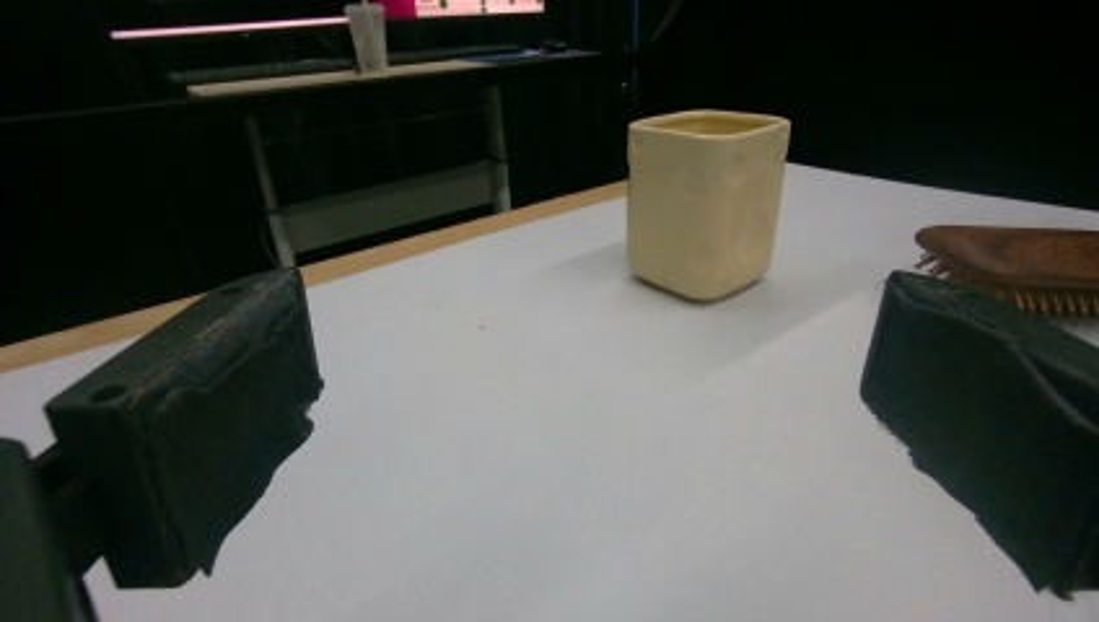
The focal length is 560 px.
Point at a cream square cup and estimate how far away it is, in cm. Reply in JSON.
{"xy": [708, 200], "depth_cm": 33.9}
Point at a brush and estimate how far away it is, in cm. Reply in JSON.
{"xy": [1012, 255], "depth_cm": 35.7}
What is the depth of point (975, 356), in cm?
6.7
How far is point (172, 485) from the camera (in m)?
0.06
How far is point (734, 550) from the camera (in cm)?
20.7
